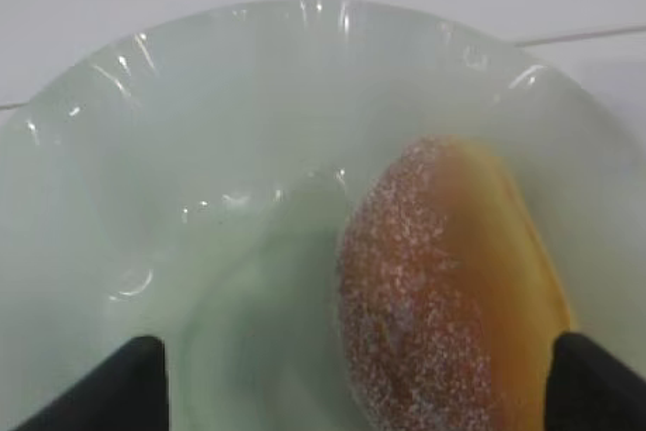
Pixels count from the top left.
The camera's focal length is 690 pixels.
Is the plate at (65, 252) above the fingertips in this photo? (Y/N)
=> Y.
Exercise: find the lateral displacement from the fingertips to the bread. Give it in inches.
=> Right 0.9 inches.
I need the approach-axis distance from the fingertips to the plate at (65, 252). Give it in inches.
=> Around 3.4 inches.
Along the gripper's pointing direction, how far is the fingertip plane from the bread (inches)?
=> Around 1.9 inches.
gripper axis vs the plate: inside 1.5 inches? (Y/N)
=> N.
